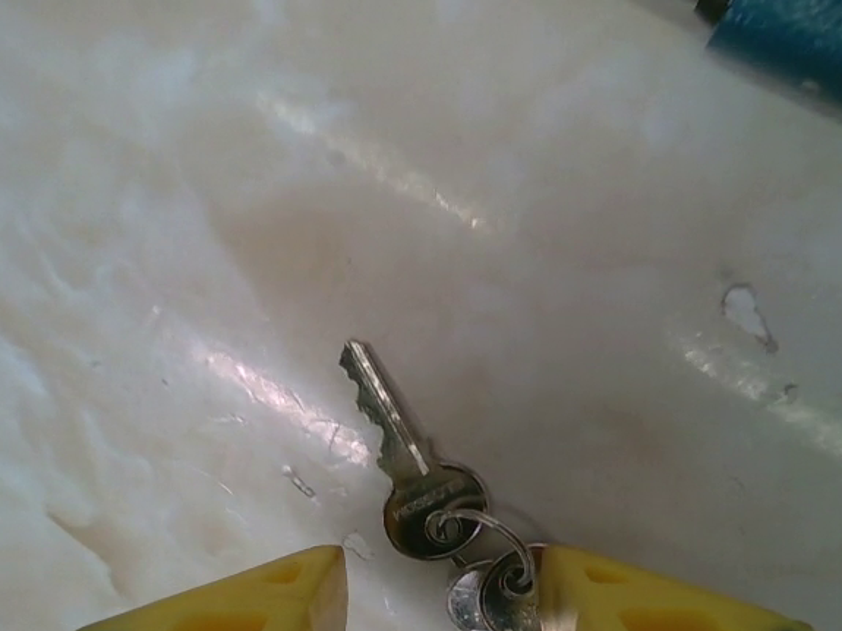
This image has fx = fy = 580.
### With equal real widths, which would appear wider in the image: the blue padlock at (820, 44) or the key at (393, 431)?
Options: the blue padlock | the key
the blue padlock

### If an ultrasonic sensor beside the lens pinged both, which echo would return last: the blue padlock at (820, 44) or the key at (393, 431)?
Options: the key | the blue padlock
the key

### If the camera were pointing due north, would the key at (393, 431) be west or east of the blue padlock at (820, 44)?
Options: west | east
west

